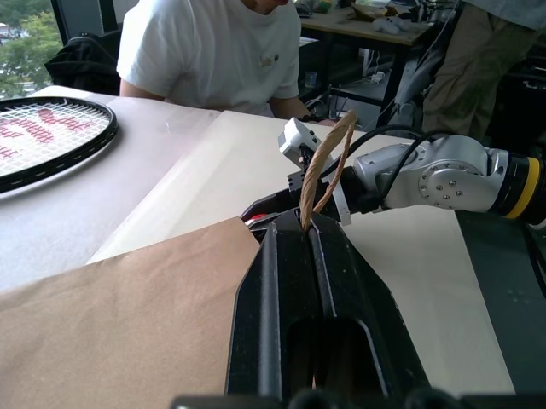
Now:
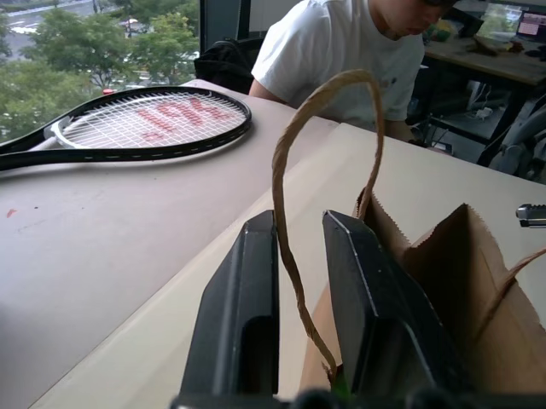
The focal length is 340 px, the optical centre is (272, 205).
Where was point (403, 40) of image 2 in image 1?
[276, 13]
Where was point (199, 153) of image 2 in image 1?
[46, 178]
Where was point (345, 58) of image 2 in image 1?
[217, 40]
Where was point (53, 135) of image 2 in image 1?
out of view
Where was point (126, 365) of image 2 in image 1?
out of view
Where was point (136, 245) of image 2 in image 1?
out of view
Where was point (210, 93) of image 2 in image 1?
[65, 100]
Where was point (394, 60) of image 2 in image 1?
[271, 36]
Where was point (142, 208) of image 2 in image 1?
out of view
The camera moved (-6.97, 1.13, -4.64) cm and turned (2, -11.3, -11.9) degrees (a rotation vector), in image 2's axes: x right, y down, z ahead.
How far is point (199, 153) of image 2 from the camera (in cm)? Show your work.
Match in image 1: (46, 178)
Lens distortion: small
With the camera's turn undone = (46, 178) rotated by (-2, 11.3, 11.9) degrees = (141, 157)
Parallax in x = 141 - 199 = -58 px
Pixels from centre = 141 - 272 = -131 px
Depth = (focal length * move right - pixels from centre * move ahead) / parallax = (340 * (-6.97) - (-131) * (-4.64)) / (-58) = (-2369.8 - 607.84) / (-58) = -2977.64 / (-58) = 51.3 cm
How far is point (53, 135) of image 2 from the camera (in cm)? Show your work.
Match in image 1: out of view, so can't triangulate
Depth ≈ 46.8 cm
